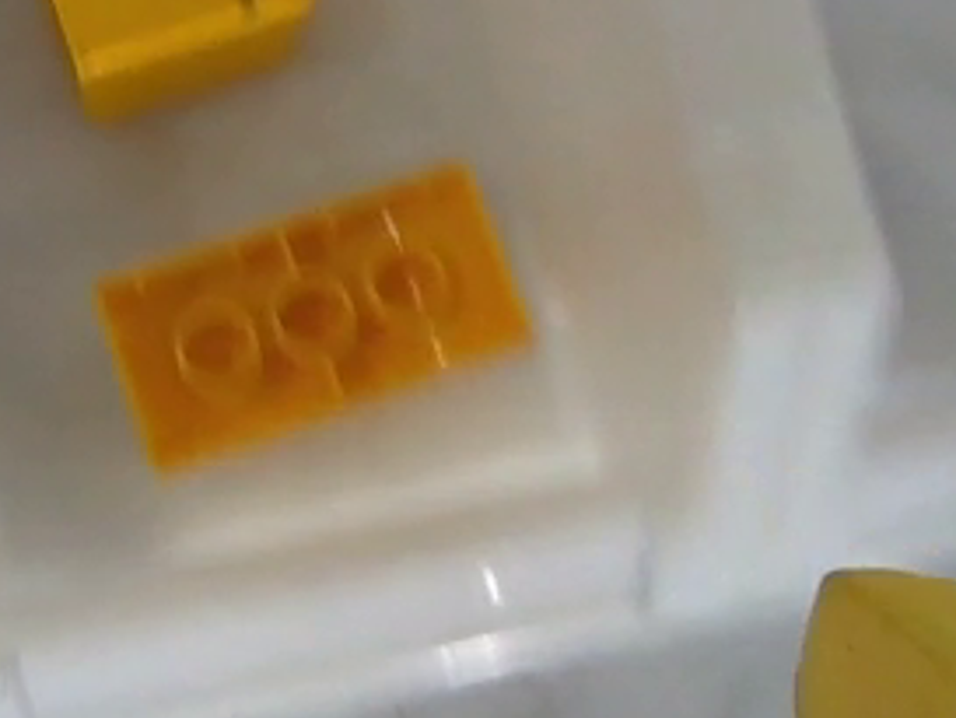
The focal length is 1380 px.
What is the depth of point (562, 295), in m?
0.24
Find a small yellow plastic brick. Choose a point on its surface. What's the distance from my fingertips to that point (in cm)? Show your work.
Where the fingertips would meet: at (296, 635), depth ≈ 9.5 cm
Small yellow plastic brick: at (344, 302), depth ≈ 21.3 cm
Forward = object depth - fingertip depth = 21.3 - 9.5 = 11.8 cm
Right of the fingertips ≈ 0.9 cm
Down from the fingertips ≈ -1.5 cm
Straight-line distance = √(forward² + right² + down²) = √(11.8² + 0.9² + (-1.5)²) = 11.9 cm
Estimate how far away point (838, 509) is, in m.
0.19
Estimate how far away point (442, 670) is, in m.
0.20
